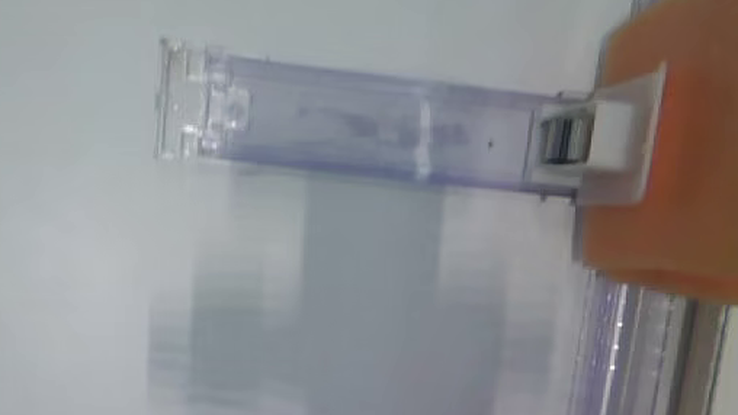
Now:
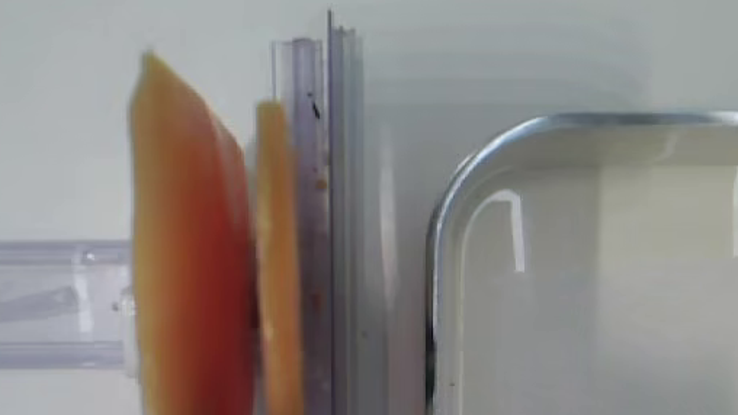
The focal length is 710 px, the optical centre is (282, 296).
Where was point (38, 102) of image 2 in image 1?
out of view
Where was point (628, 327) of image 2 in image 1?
out of view
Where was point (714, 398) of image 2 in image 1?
out of view
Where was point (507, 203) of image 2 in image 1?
out of view
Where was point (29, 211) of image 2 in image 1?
[441, 62]
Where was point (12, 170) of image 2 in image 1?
[434, 29]
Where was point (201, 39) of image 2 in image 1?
out of view
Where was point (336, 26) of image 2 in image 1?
out of view
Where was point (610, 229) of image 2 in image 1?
out of view
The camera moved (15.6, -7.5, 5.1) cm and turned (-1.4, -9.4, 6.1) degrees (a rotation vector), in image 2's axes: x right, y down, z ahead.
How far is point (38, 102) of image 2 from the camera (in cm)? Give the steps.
In image 1: out of view, so can't triangulate
Estimated depth ≈ 18.7 cm
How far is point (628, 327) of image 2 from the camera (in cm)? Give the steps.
In image 1: out of view, so can't triangulate
Estimated depth ≈ 18.5 cm
